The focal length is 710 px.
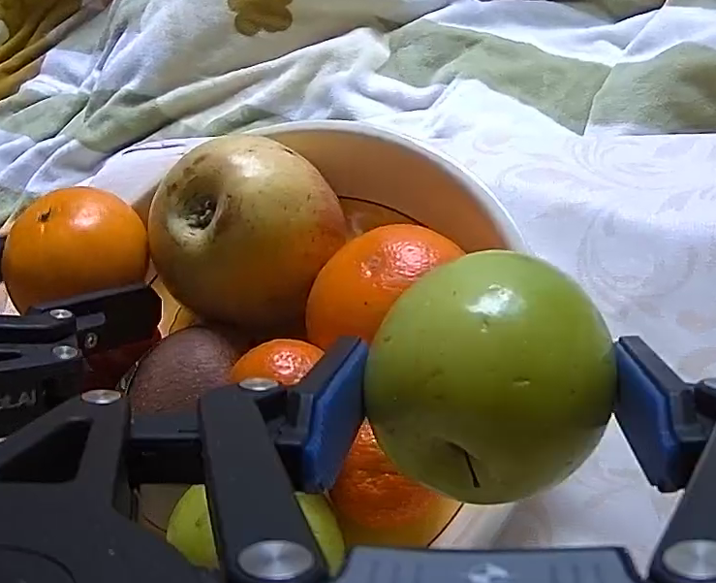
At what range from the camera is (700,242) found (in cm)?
23.7

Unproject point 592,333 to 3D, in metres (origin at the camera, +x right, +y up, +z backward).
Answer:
(0.041, -0.008, -0.123)

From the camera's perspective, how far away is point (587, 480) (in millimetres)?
216

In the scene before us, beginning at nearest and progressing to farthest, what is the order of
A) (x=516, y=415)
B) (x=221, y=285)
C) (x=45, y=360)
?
(x=516, y=415), (x=45, y=360), (x=221, y=285)

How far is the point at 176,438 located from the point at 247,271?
0.141m

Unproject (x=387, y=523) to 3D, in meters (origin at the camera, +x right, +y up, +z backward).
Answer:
(0.007, -0.069, -0.207)

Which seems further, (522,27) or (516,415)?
(522,27)

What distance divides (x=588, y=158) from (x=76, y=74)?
0.647m

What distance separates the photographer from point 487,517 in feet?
0.639

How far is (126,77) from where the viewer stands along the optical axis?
659 mm

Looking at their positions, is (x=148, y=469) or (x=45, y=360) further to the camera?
(x=45, y=360)

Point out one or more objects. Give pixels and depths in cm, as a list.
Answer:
- green apple (490,374): 11.8 cm

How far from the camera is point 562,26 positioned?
54.8cm

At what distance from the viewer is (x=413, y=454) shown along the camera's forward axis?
0.130 m

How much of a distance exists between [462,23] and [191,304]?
1.401 ft

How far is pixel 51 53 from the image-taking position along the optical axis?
77.1cm

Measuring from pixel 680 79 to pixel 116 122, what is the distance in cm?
49.6

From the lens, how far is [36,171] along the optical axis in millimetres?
672
